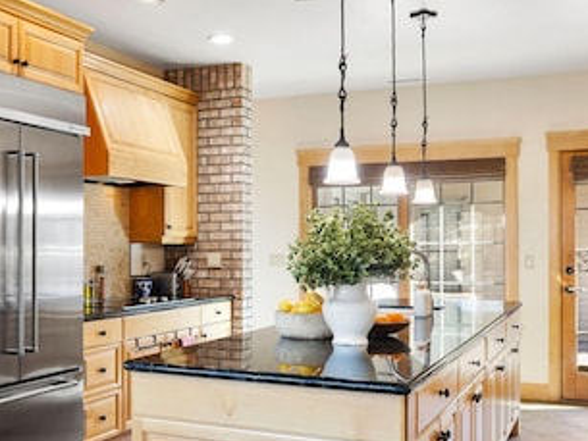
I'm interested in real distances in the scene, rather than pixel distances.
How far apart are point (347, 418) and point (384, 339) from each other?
90cm

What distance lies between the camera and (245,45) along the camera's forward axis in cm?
536

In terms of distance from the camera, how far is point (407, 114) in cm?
684

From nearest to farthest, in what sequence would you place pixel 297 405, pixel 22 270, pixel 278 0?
pixel 297 405, pixel 22 270, pixel 278 0

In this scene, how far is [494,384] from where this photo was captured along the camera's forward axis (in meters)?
3.85

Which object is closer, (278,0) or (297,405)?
(297,405)

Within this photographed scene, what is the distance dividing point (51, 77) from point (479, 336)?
2.42 meters

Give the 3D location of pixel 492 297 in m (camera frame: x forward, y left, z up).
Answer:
(6.62, -1.64, -0.65)

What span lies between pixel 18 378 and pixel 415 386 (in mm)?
2157

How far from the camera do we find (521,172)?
6.53 metres

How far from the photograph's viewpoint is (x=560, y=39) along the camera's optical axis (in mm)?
5364

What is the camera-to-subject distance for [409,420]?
221 cm

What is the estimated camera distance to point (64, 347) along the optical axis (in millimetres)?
3894

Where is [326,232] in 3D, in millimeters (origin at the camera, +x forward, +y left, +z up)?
(2798, -113, -43)

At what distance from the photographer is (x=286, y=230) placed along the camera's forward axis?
7197 mm

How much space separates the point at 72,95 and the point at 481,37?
2.71 meters

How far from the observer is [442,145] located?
670cm

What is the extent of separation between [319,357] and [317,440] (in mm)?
398

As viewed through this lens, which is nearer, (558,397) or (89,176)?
(89,176)

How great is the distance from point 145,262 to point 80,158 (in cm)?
194

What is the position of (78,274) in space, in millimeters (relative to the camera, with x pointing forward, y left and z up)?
(4012, 1136, -284)

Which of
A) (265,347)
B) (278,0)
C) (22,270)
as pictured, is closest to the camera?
(265,347)

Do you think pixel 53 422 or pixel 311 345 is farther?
pixel 53 422
